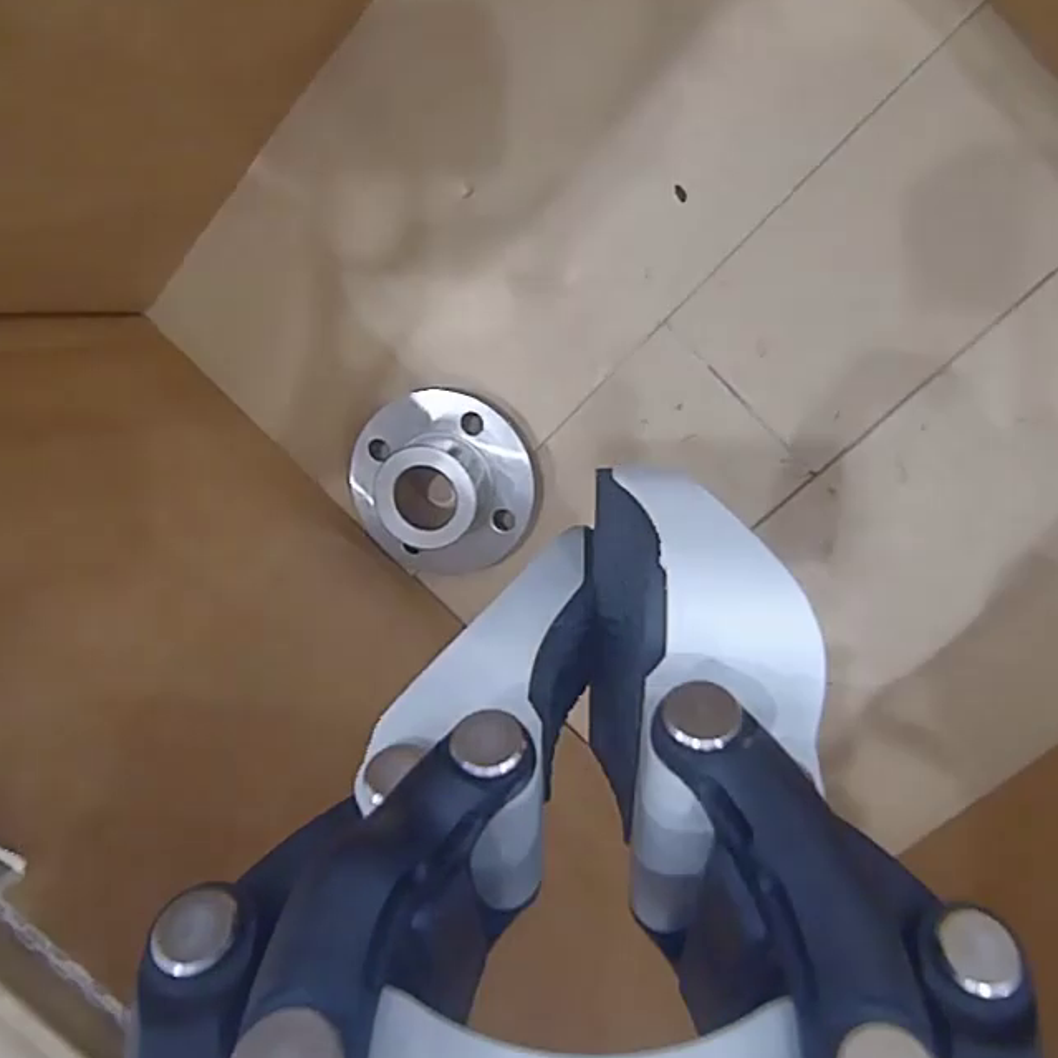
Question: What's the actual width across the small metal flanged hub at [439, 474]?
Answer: 5.6 centimeters

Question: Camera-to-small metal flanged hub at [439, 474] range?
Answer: 24.1 centimeters

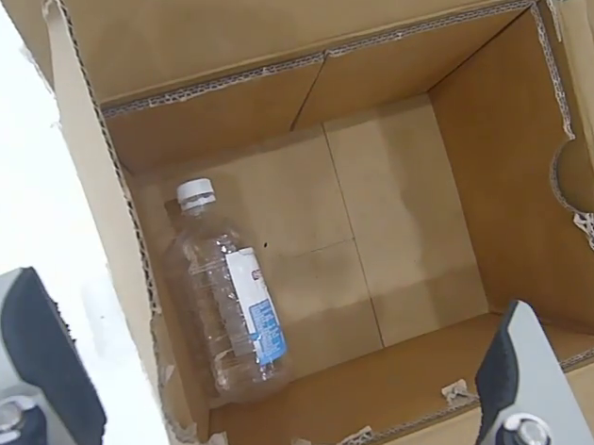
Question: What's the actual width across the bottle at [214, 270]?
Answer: 6.5 centimeters

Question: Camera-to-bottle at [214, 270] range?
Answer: 35.2 centimeters

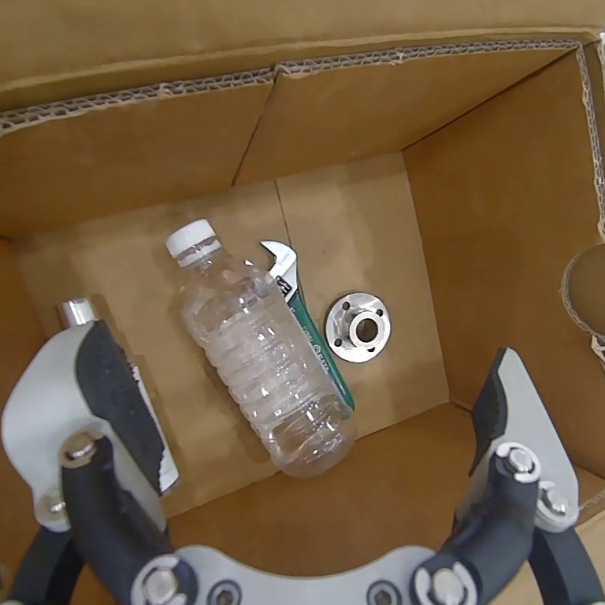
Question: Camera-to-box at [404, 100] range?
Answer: 18.0 centimeters

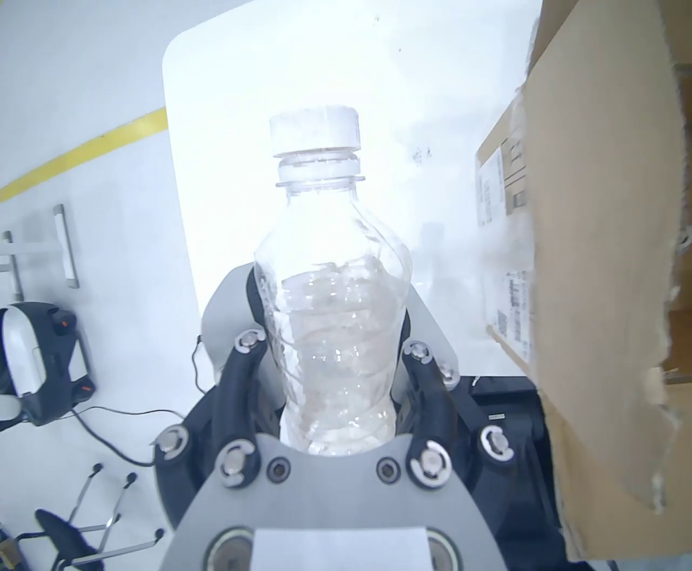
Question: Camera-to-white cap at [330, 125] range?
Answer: 8.5 centimeters

